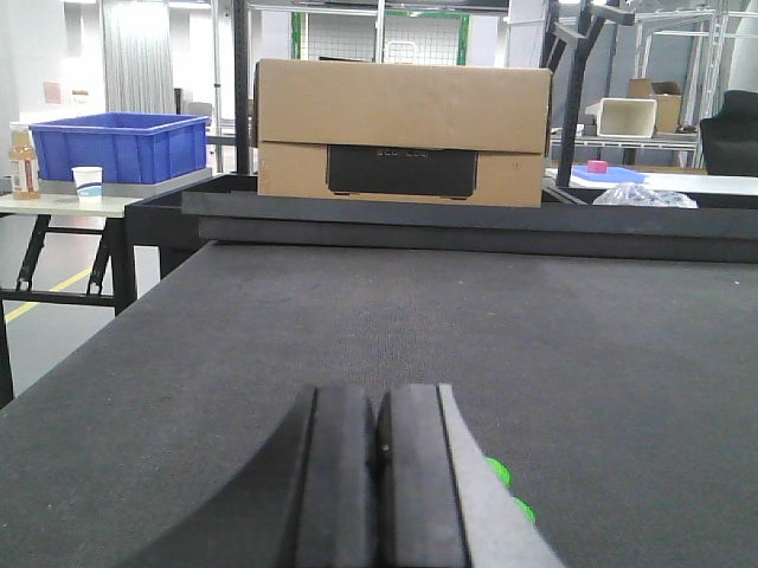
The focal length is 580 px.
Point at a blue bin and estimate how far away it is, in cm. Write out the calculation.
Pixel: (116, 144)
Edge pixels: (34, 145), (206, 150)
Span in the image = sqrt((206 - 34)^2 + (150 - 145)^2) = 172 px
Physical span ≈ 47.0 cm
Distance from the camera = focal length * physical span / span in the image = 580 * 47.0 / 172 = 158.5 cm
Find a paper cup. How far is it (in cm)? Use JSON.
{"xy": [87, 180], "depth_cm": 138.0}
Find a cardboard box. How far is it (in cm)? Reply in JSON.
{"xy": [403, 131], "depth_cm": 91.4}
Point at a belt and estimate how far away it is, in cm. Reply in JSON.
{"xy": [474, 321], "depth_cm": 65.4}
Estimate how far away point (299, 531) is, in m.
0.07
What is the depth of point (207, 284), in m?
0.76
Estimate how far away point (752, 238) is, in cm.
92.1
